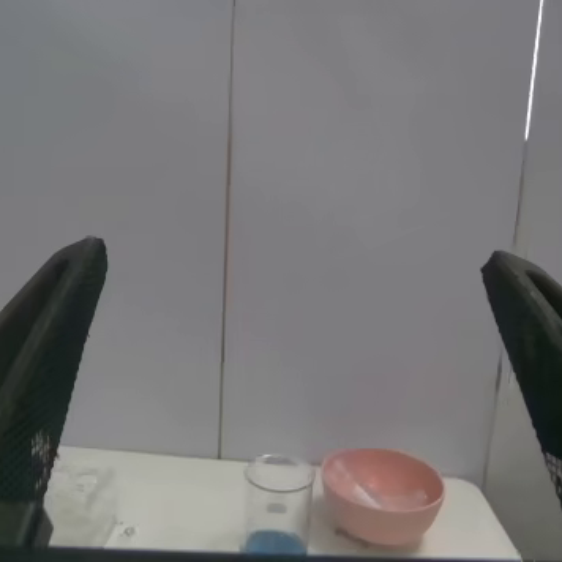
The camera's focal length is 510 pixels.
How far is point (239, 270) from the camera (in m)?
0.74
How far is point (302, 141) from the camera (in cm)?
70.5
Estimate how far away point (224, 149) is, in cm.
71.7
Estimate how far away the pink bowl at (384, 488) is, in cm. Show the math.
Actual size ≈ 14.2 cm
Edges: (325, 497), (442, 497)
Apparent size = 442 - 325 = 117 px
Distance = focal length · actual size / apparent size = 510 · 14.2 / 117 = 61.9 cm
